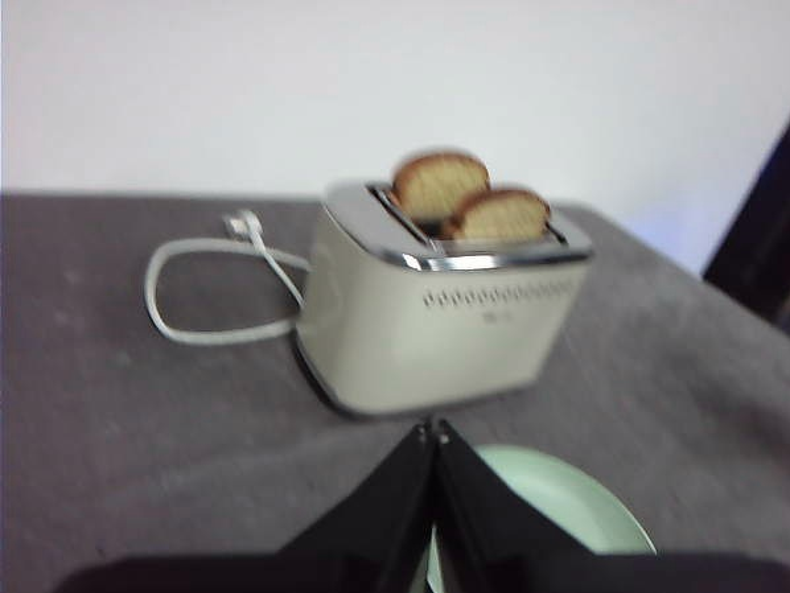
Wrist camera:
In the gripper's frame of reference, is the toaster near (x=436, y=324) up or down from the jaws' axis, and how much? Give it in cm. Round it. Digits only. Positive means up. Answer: -10
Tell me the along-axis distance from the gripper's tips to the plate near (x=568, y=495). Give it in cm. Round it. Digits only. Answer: 31
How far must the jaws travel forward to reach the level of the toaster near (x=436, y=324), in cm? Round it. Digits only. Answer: 34
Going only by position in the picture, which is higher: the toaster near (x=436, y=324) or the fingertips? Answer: the toaster near (x=436, y=324)
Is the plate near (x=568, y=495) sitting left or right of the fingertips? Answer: right
